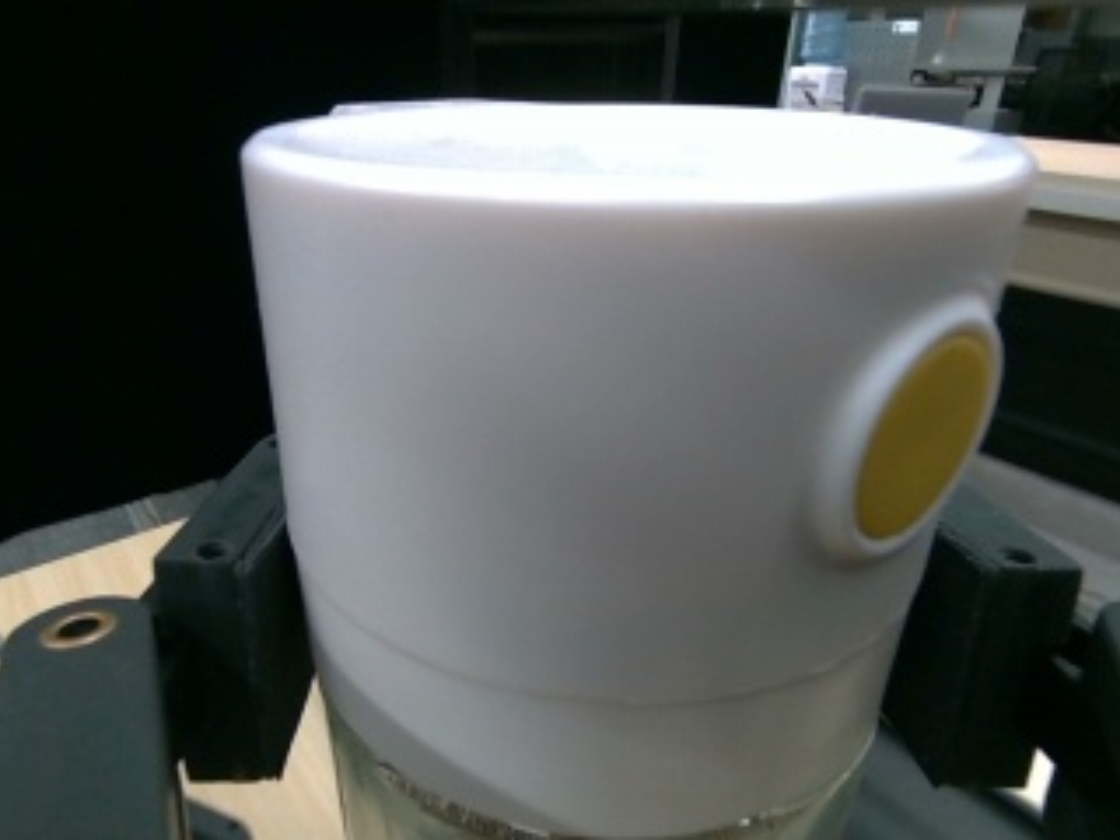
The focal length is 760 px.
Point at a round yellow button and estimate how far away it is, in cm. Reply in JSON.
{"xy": [915, 435], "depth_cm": 5.7}
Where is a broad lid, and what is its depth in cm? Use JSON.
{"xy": [603, 404], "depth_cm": 5.1}
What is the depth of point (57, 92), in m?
0.745
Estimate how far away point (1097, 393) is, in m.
1.216
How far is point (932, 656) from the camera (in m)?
0.081
